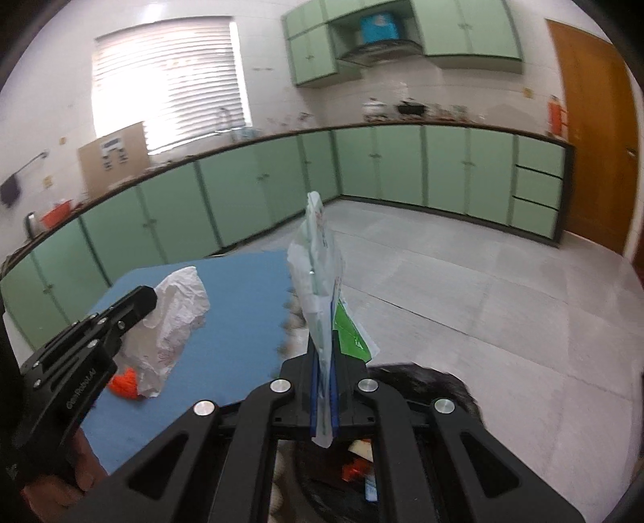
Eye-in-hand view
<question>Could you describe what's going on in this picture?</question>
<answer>A black gripper is holding a crumpled plastic packet over a bin lined with a black bag, next to a table with a blue surface. A second gripper with a hand behind it is at the left, near a crumpled white bag and something orange. Pale green cabinets curve around the background under a dark-edged worktop.</answer>
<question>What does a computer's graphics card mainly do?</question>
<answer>It renders the images and video that are shown on the screen.</answer>
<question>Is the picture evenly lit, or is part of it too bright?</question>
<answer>The room is well lit, but the window with the blinds is so bright that it looks washed out.</answer>
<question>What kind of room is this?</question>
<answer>A kitchen</answer>
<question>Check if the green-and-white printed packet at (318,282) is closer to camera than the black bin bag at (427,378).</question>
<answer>yes</answer>
